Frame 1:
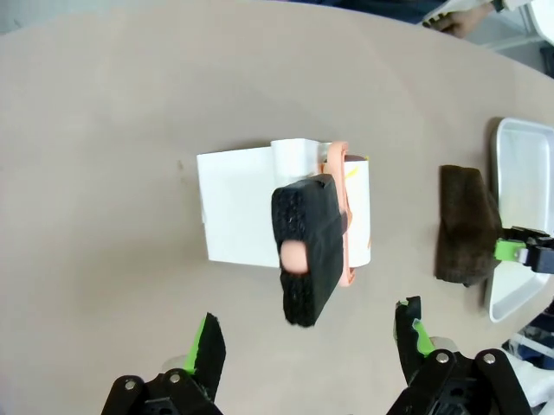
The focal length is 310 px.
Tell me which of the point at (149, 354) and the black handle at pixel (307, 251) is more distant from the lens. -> point at (149, 354)
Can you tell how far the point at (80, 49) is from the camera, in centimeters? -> 22.9
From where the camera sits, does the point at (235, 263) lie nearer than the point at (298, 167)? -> nope
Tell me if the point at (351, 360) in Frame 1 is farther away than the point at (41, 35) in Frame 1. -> yep
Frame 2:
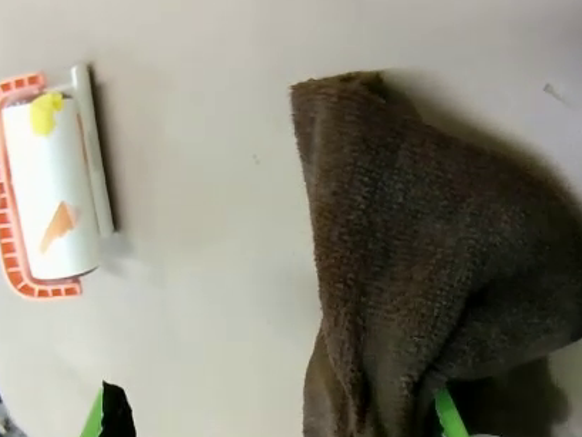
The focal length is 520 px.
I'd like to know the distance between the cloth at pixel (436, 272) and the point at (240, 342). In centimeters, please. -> 15.8
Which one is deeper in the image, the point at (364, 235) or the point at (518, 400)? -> point at (518, 400)
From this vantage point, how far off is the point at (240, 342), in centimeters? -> 26.0
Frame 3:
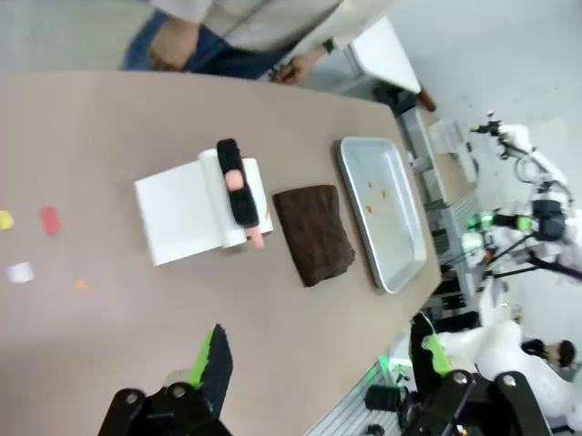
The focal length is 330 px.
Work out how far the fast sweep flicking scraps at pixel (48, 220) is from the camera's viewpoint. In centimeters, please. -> 28.2
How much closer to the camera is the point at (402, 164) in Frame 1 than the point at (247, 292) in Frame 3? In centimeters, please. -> 9.1
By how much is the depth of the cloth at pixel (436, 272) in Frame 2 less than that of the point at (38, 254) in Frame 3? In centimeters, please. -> 14.3
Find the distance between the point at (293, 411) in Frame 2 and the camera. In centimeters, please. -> 24.8
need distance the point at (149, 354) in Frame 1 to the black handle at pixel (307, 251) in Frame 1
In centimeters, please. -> 23.9
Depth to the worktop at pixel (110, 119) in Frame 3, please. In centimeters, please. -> 35.7
